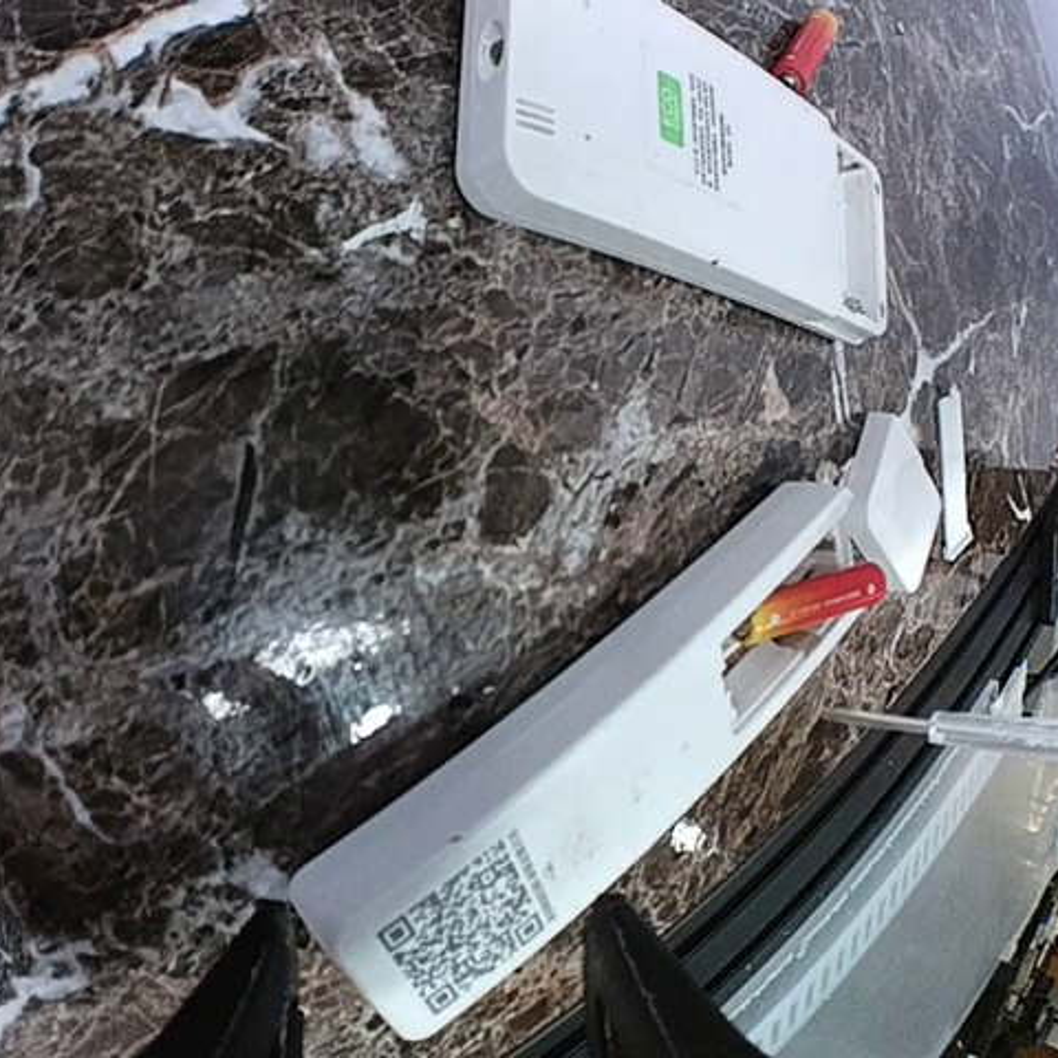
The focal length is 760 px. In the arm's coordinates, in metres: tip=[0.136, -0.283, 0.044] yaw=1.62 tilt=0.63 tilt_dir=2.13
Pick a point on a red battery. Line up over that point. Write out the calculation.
Red battery: pixel (801, 65)
Spot straight below the gripper: (389, 882)
Gap right in the picture: about 0.132 m
Gap up in the picture: about 0.168 m
Picture right, in the arm's axes = (cos(yaw), sin(yaw)) = (cos(1.62), sin(1.62)) = (-0.049, 0.999)
Picture up, in the arm's axes = (-sin(yaw), cos(yaw)) = (-0.999, -0.049)
Move = gap right * picture right + gap up * picture up = 0.132 * (-0.049, 0.999) + 0.168 * (-0.999, -0.049) = (-0.174, 0.124) m
Target = tip + move = (0.136, -0.283) + (-0.174, 0.124) = (-0.038, -0.159) m
Length of the move = sqrt((-0.174)^2 + 0.124^2) = 0.214 m
Lined up before the move (within 0.02 m)? 0.214 >= 0.02, so no
